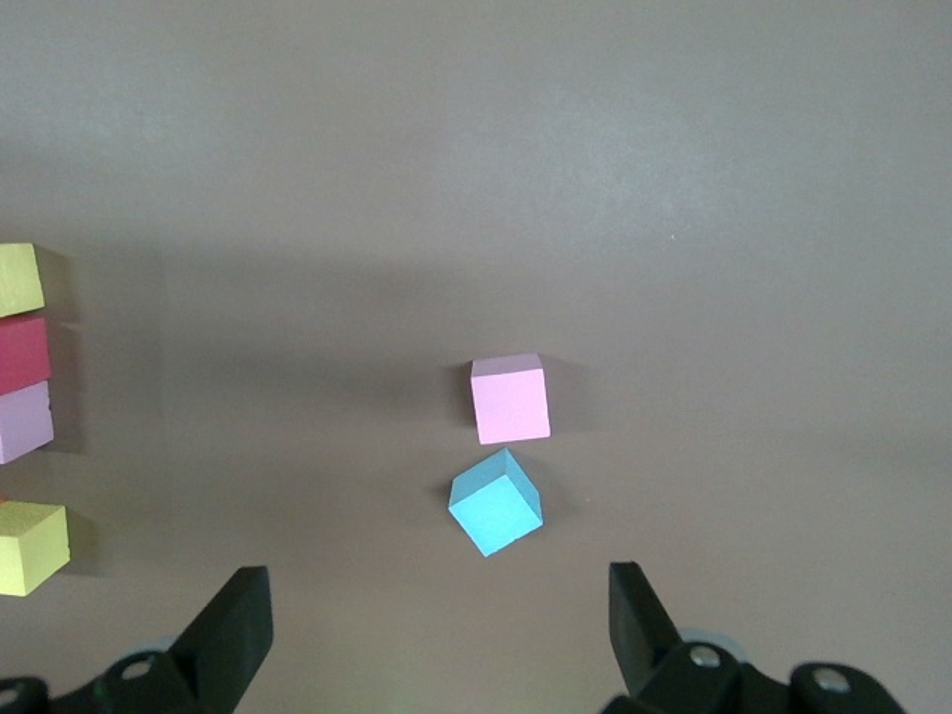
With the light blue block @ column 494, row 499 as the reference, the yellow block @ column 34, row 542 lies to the left in the picture.
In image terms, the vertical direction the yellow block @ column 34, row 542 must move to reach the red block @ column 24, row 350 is up.
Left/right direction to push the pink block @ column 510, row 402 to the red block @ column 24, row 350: left.
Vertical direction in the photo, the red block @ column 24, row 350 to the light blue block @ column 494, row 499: down.
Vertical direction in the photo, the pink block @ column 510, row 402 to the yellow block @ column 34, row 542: down.
